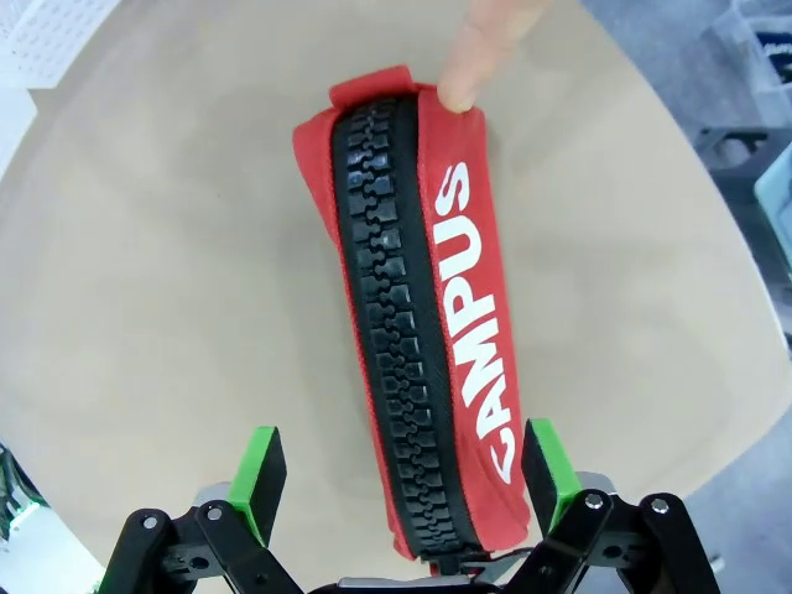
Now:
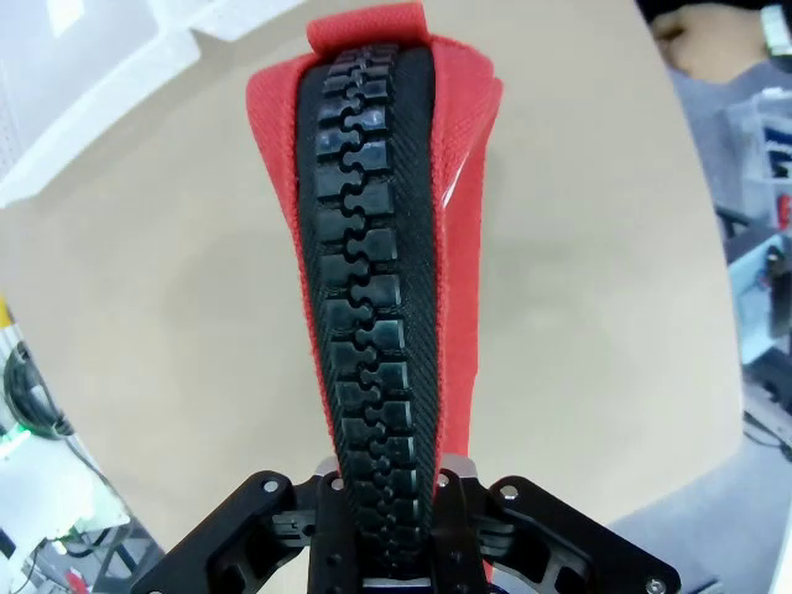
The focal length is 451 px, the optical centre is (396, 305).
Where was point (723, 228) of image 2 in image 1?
[742, 148]
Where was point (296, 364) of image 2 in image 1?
[161, 388]
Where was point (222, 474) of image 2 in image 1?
hidden
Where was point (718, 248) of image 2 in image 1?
[658, 103]
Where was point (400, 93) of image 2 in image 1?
on the gripper
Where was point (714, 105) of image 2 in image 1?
[699, 24]
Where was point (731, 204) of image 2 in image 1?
[748, 121]
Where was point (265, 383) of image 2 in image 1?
[144, 413]
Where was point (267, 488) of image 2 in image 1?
on the gripper
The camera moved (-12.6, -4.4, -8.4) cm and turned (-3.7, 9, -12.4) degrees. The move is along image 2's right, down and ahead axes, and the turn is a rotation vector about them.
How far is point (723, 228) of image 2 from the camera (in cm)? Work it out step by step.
In image 1: (742, 148)
Lens distortion: too large to triangulate
Estimated depth ≈ 103.6 cm
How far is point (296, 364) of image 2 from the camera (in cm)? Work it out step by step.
In image 1: (161, 388)
Lens distortion: too large to triangulate
Estimated depth ≈ 32.1 cm
